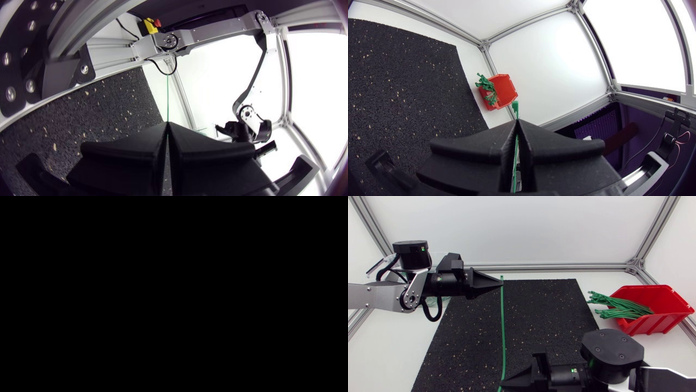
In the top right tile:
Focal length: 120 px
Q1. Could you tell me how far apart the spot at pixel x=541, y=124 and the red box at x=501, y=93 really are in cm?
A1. 36.6

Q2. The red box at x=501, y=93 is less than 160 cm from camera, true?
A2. yes

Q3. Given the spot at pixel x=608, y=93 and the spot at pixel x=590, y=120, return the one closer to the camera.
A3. spot at pixel x=608, y=93

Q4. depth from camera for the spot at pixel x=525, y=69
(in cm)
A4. 83.2

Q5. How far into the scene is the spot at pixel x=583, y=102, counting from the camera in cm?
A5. 78.6

